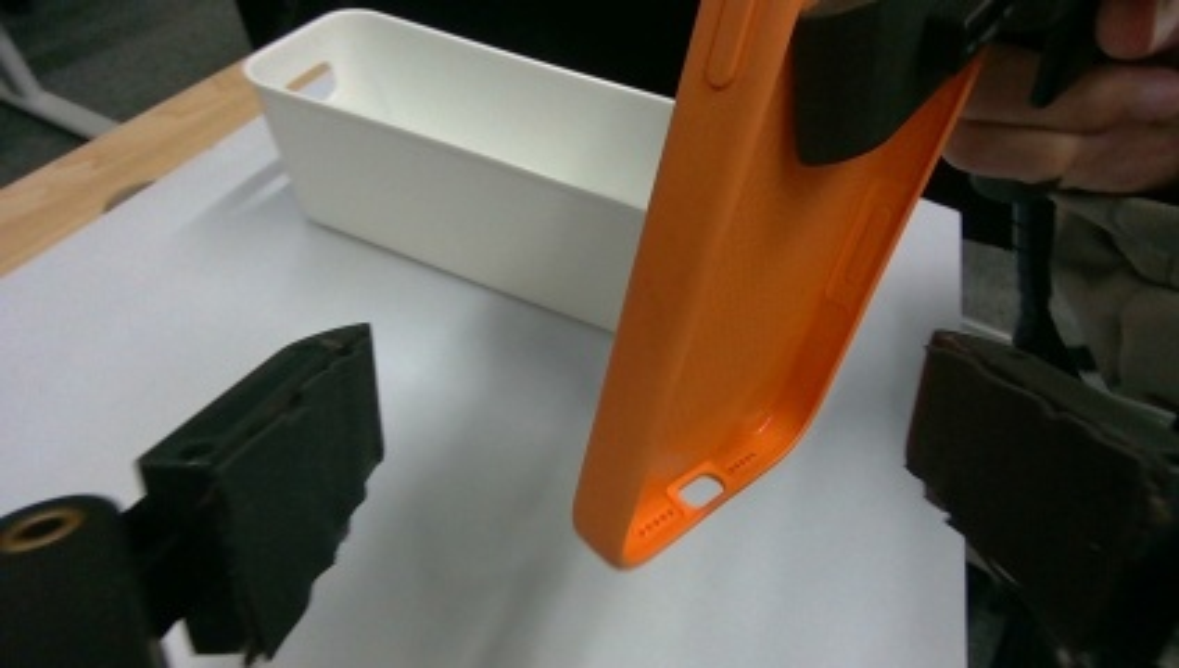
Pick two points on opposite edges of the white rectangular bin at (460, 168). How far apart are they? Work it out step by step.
Actual size ≈ 12.5 cm
Edge pixels: (413, 256), (476, 43)
Apparent size = √((476 − 413)² + (256 − 43)²) = 222 px
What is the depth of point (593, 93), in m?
0.33
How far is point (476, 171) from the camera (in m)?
0.28
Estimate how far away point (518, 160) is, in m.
0.37
